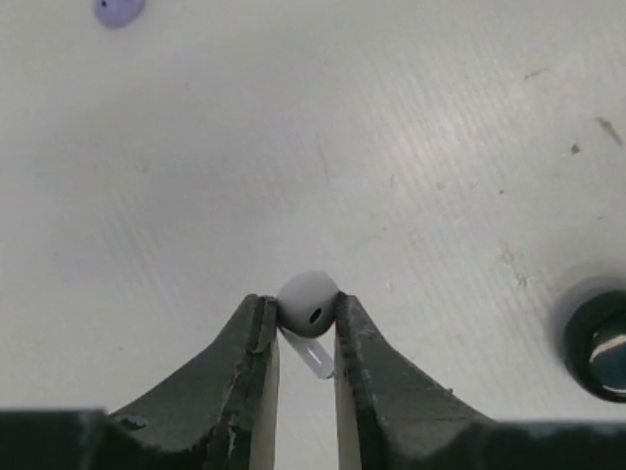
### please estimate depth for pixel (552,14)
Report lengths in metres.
About 0.249 metres from the camera.

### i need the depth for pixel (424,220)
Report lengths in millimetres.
Roughly 264 millimetres.

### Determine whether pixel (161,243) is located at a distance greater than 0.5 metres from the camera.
No.

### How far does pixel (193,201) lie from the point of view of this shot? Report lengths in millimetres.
Approximately 265 millimetres.

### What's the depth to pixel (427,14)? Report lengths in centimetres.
Pixel (427,14) sits about 25.0 centimetres away.

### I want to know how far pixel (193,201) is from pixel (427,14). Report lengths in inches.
My estimate is 5.0 inches.

